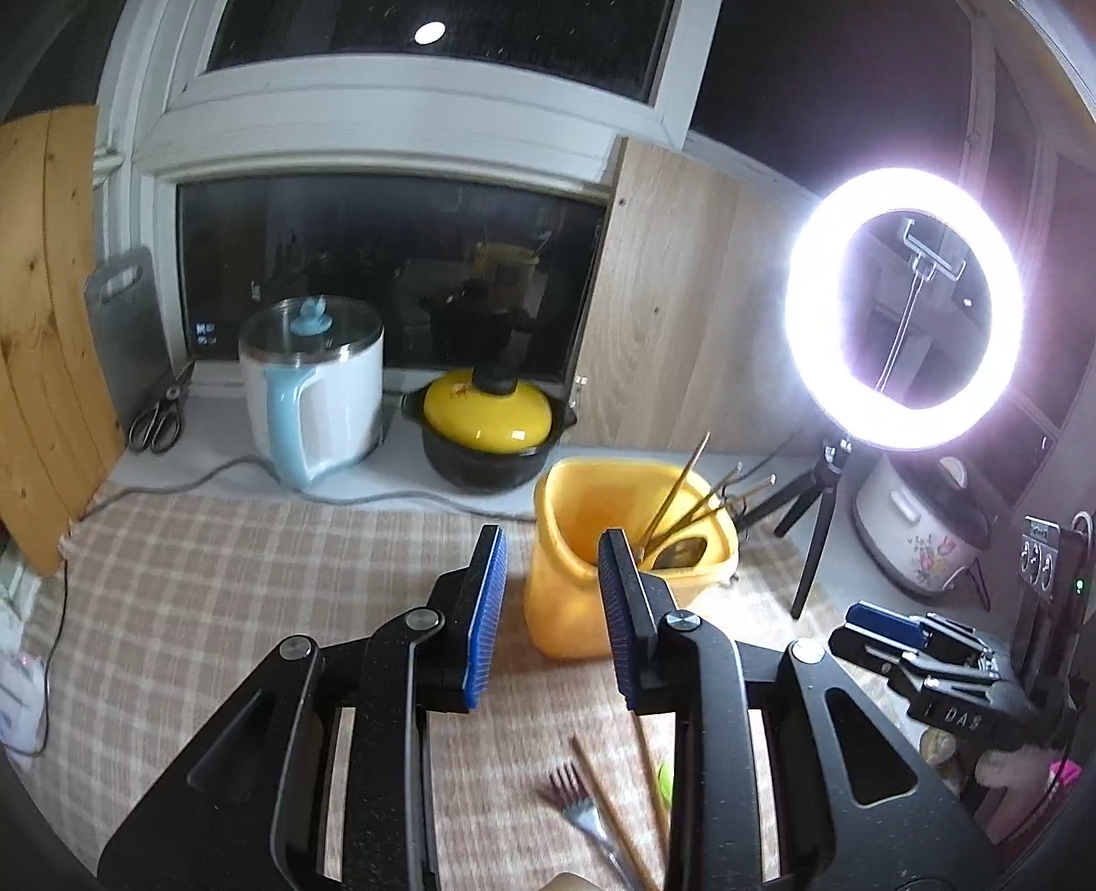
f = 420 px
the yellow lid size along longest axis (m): 0.14
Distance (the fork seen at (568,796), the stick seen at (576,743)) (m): 0.05
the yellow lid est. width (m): 0.08
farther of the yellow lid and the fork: yellow lid
